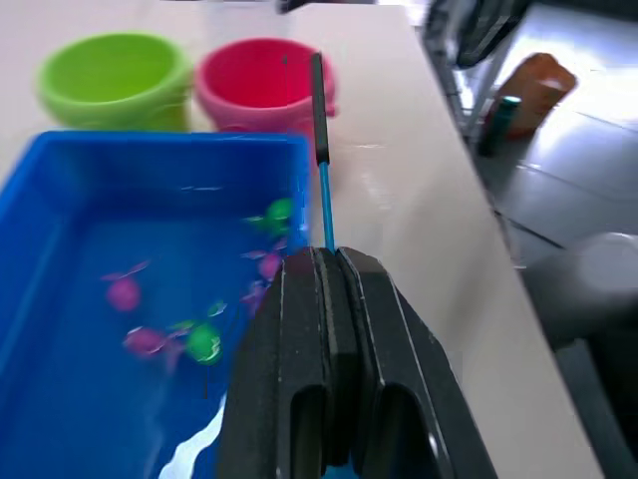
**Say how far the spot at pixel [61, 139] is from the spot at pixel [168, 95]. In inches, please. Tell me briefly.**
Roughly 3.4 inches.

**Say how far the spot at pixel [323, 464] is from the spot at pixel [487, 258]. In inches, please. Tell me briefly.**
Roughly 12.2 inches.

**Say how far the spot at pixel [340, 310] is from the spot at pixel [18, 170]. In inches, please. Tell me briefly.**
Roughly 11.4 inches.

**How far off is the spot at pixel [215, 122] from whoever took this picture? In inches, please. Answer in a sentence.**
It's 12.3 inches away.

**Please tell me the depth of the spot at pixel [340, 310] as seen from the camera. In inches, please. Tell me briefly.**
About 2.6 inches.

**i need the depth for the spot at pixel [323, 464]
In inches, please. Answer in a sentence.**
The camera is 2.4 inches from the spot at pixel [323, 464].

